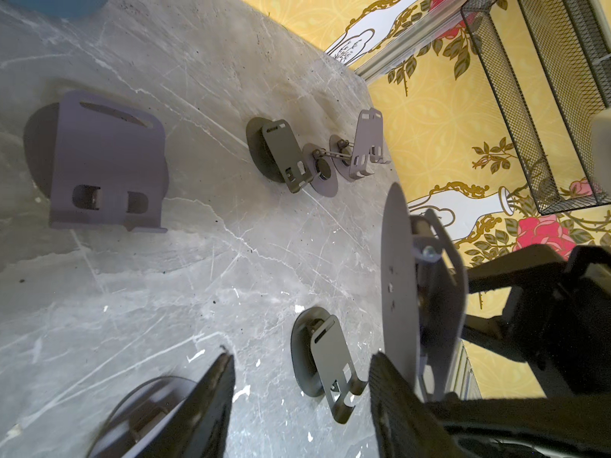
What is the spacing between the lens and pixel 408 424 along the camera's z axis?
0.064m

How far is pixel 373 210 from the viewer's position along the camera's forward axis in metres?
0.503

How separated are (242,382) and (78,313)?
12.8 centimetres

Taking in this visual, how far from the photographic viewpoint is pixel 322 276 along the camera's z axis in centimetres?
33.2

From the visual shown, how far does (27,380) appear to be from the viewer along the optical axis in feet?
0.420

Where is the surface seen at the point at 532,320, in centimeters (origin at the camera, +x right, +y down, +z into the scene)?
(13.5, 5.1, 15.9)

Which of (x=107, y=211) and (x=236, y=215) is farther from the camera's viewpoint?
(x=236, y=215)

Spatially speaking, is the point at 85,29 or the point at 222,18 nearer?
the point at 85,29

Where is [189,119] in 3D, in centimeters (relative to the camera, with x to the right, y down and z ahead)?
(-11.2, -9.9, 24.0)

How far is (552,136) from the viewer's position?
54.5 centimetres

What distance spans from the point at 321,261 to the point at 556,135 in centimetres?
58.3

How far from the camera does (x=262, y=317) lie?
0.246 m

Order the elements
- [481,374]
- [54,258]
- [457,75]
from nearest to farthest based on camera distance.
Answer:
[54,258] → [457,75] → [481,374]

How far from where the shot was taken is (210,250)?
0.222 m

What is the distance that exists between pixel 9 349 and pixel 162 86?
0.676ft

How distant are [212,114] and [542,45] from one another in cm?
58.1

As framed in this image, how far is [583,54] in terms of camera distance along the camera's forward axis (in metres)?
0.439

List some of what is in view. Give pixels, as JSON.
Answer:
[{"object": "back plate", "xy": [445, 309]}]
